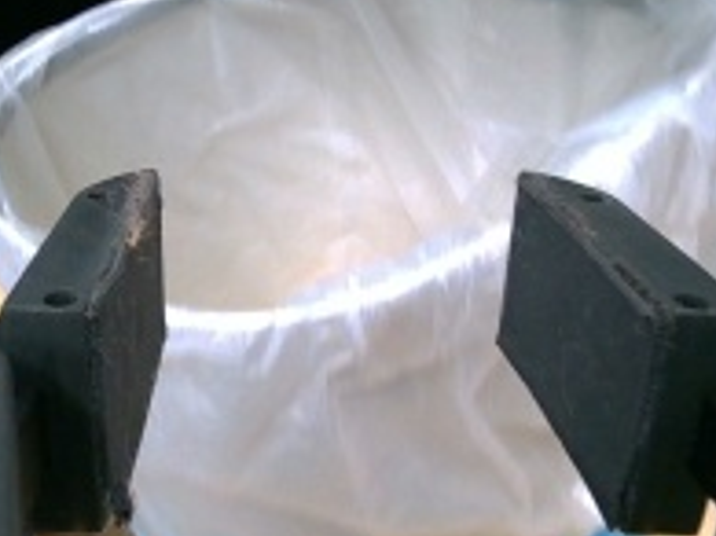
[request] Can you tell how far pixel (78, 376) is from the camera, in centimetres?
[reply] 7.5 cm
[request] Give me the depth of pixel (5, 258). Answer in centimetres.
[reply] 17.7 cm
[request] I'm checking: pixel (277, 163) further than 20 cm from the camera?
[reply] Yes
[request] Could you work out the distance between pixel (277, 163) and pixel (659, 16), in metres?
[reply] 0.171 m
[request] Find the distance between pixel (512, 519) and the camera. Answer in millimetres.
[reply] 198 mm
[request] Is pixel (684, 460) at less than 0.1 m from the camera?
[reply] Yes
